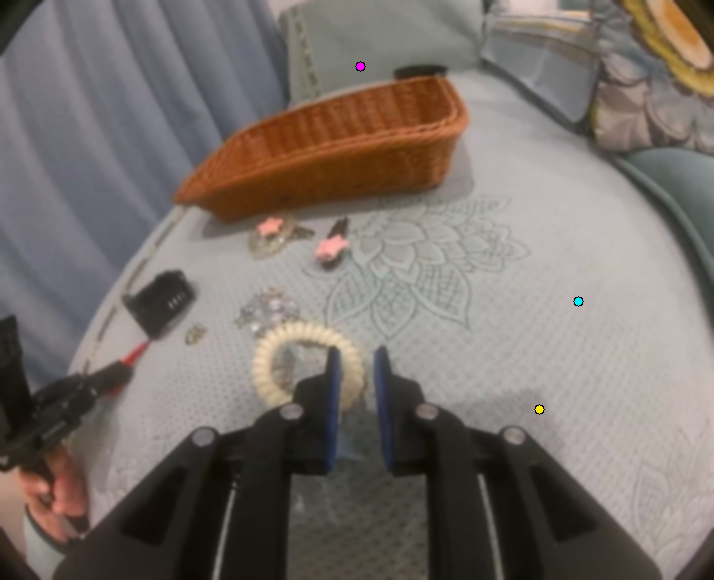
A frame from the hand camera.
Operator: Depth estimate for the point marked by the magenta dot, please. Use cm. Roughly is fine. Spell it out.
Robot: Eighty-one centimetres.
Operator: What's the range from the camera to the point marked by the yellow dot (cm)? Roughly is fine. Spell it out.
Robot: Ten centimetres.
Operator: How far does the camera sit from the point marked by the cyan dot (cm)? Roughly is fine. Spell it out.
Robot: Twelve centimetres.
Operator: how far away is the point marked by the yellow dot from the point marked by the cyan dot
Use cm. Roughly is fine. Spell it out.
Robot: Seven centimetres.
